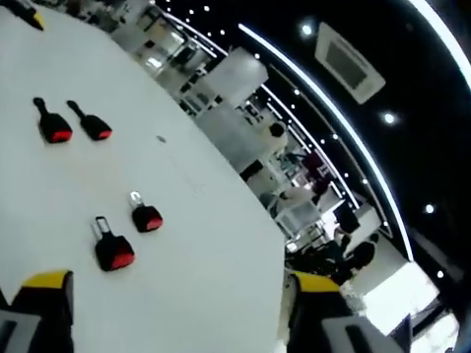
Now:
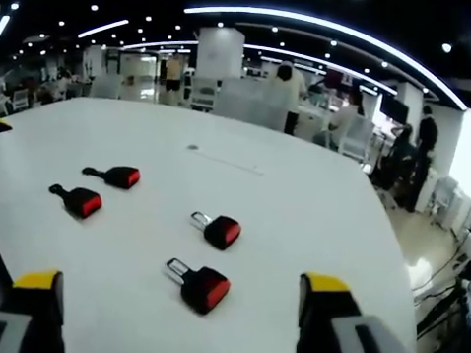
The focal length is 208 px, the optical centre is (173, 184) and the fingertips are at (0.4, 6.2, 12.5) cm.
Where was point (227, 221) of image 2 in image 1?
[154, 212]
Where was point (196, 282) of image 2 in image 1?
[111, 243]
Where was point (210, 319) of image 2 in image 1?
[107, 278]
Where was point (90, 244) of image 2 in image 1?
[43, 167]
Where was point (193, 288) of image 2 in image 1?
[106, 247]
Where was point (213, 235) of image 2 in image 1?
[139, 217]
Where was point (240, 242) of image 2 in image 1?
[156, 234]
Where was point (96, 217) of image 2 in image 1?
[59, 148]
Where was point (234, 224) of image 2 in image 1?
[158, 218]
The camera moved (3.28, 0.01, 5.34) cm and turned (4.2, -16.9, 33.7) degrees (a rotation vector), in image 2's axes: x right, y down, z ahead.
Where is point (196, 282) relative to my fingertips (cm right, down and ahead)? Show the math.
Same point in image 1: (111, 243)
Lens distortion: too large to triangulate
Depth ~ 22.8 cm
Right of the camera ~ 2.7 cm
Down from the camera ~ 11.7 cm
From the fingertips = (right, down, depth) - fingertips = (2.7, 11.7, 22.8) - (0.4, 6.2, 12.5) = (2.3, 5.5, 10.3) cm
If I closed now, would that point be between the fingertips? no
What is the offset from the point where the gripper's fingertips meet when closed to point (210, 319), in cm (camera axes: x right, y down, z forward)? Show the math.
Same point in image 1: (107, 278)
Lens distortion: too large to triangulate
Depth ~ 20.6 cm
Right of the camera ~ 4.3 cm
Down from the camera ~ 16.1 cm
From the fingertips = (right, down, depth) - fingertips = (4.3, 16.1, 20.6) - (0.4, 6.2, 12.5) = (3.9, 9.9, 8.1) cm
If I closed now, would that point be between the fingertips? no
